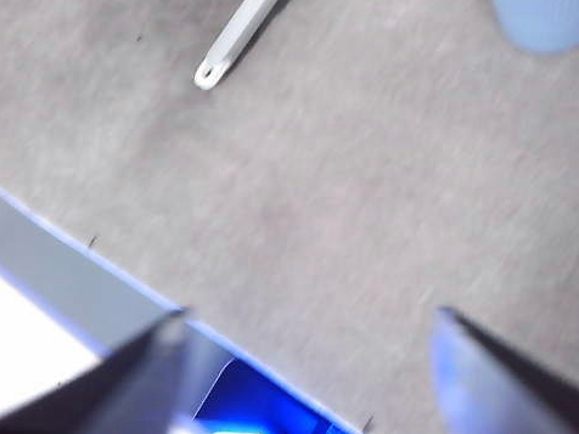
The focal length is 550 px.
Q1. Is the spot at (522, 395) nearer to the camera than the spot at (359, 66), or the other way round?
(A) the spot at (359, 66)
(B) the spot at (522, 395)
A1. B

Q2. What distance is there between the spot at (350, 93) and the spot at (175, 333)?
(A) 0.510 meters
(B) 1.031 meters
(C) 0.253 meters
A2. C

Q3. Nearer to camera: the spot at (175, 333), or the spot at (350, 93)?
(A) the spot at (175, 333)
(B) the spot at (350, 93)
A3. A

